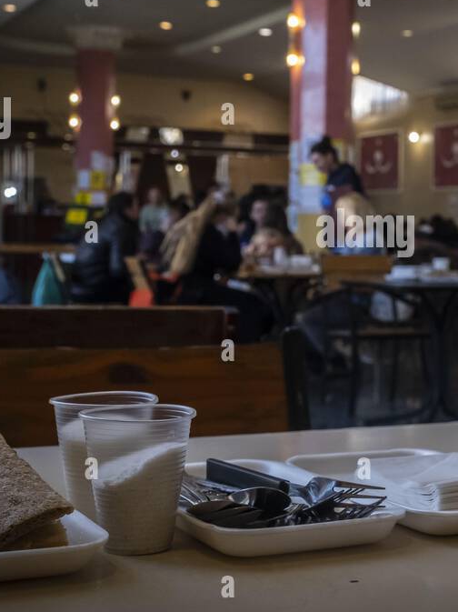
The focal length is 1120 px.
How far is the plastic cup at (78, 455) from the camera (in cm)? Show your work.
Opposite edges: (94, 391), (94, 521)
Real span ≈ 10.7 cm
Span in pixels = 521 − 391 = 130 px
Depth = focal length × real span / span in pixels = 1120 × 10.7 / 130 = 92.2 cm
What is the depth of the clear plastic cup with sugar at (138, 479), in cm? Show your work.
Opposite edges: (138, 405), (138, 556)
Real span ≈ 11.5 cm
Span in pixels = 556 − 405 = 151 px
Depth = focal length × real span / span in pixels = 1120 × 11.5 / 151 = 85.3 cm
